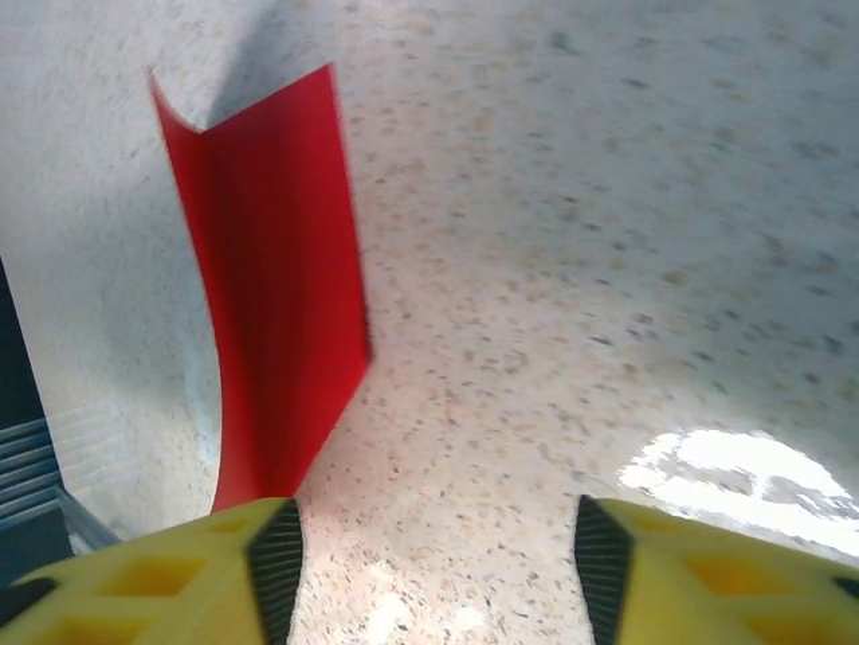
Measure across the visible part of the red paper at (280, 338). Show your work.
Real size ≈ 15.3 cm
Edges: (246, 109), (301, 480)
Size in the image = √((301 − 246)² + (480 − 109)²) = 375 px
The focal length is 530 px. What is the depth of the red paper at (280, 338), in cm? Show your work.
Distance from the camera = focal length × real size ÷ size in the image = 530 × 15.3 ÷ 375 = 21.6 cm
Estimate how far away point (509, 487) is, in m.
0.155
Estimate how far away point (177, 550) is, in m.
0.070
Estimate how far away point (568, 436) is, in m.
0.137
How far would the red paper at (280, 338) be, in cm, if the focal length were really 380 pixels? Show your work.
Distance from the camera = focal length × real size ÷ size in the image = 380 × 15.3 ÷ 375 = 15.5 cm
